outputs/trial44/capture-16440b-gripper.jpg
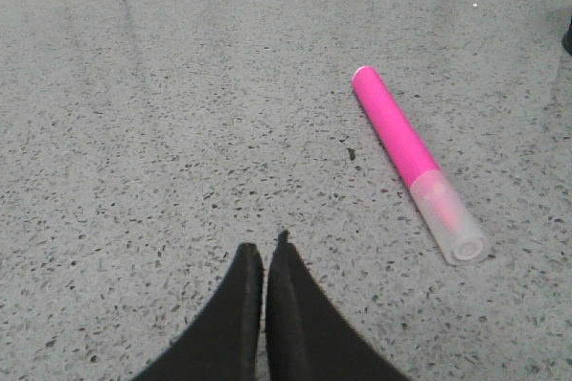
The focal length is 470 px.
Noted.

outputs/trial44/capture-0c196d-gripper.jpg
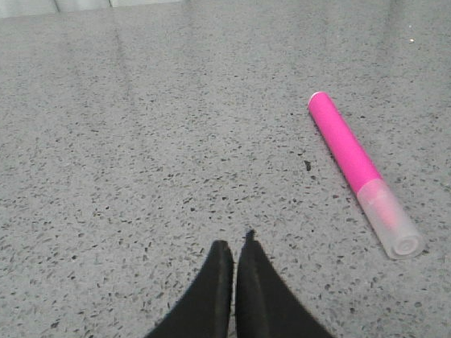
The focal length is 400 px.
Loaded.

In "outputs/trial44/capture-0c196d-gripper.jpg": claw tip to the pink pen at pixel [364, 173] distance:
102mm
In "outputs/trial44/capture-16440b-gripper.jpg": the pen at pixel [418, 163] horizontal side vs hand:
Right
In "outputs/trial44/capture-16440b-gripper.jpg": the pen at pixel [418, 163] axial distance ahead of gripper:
79mm
